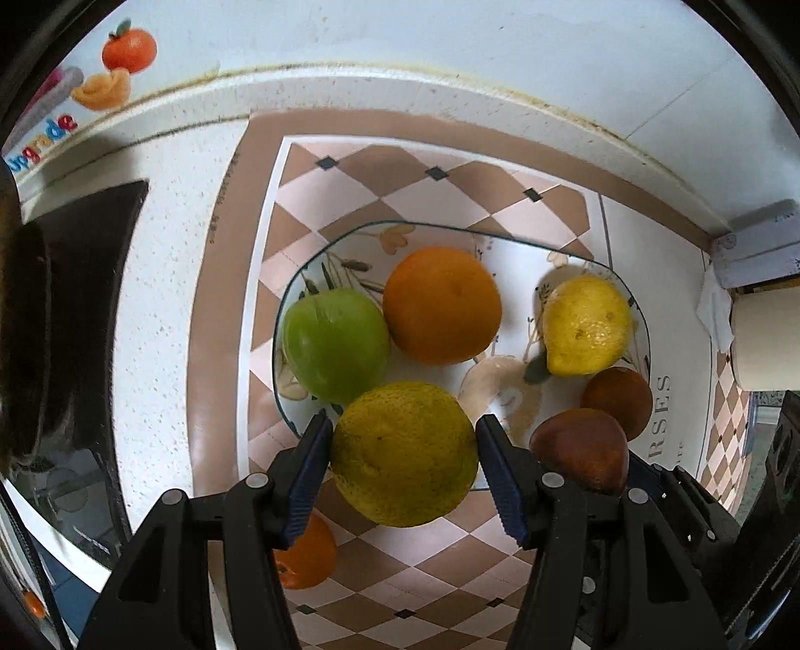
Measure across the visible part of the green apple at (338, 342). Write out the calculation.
Physical size ≈ 5.0 cm
Opposite edges: (293, 370), (382, 316)
Size in pixels = √((382 - 293)² + (370 - 316)²) = 104 px
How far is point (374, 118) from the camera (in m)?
0.20
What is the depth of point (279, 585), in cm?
4.4
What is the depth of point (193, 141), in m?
0.18
